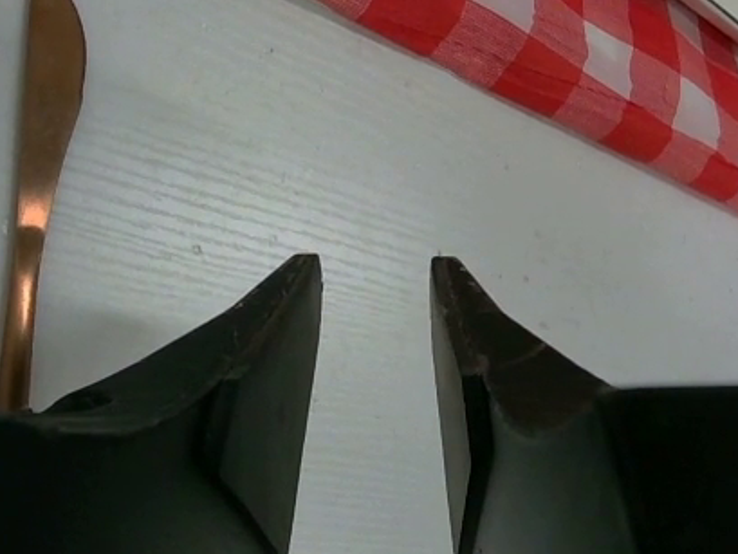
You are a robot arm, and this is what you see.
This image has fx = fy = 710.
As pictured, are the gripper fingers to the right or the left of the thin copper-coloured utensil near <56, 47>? Right.
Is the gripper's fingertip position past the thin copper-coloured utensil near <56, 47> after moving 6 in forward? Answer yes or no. Yes.
